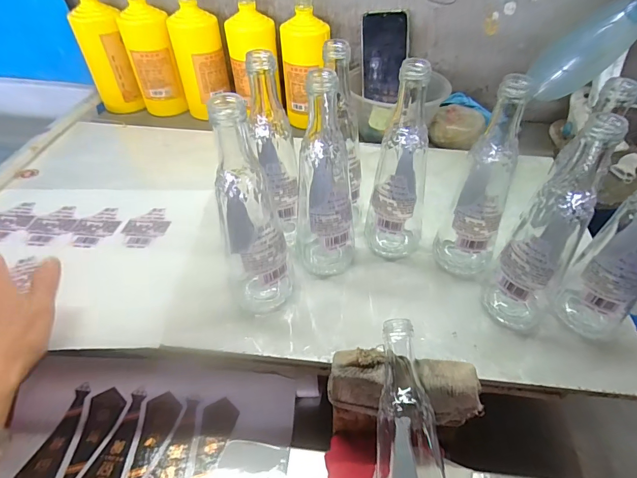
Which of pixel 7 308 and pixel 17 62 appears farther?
pixel 17 62

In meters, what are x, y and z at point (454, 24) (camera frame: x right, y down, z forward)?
(0.228, -0.356, 0.634)

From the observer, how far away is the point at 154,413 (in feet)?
1.497

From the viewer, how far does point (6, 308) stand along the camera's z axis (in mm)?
353

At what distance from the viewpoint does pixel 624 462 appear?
15.73 inches

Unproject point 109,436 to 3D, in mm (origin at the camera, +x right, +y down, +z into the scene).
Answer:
(-224, 213, 444)

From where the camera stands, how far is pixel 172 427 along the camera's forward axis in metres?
0.445

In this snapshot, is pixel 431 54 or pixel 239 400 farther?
pixel 431 54

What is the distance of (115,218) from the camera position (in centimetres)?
53.2

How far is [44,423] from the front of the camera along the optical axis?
0.457 metres

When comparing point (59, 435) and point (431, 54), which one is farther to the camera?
point (431, 54)

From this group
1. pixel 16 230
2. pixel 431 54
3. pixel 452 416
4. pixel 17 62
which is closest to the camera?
pixel 452 416

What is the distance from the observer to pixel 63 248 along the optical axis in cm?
49.3

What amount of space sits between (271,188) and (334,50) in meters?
0.149

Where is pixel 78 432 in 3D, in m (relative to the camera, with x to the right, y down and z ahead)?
(-0.257, 0.210, 0.447)

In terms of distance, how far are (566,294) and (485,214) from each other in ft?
0.405

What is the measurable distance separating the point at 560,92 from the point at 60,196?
73.4 centimetres

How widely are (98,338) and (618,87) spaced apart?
52.4 cm

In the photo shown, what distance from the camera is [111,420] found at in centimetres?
45.5

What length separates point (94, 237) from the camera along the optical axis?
50.7cm

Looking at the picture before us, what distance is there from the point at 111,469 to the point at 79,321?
0.507 feet

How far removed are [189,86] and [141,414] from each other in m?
0.531

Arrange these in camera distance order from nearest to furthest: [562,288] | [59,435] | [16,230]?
[562,288]
[59,435]
[16,230]
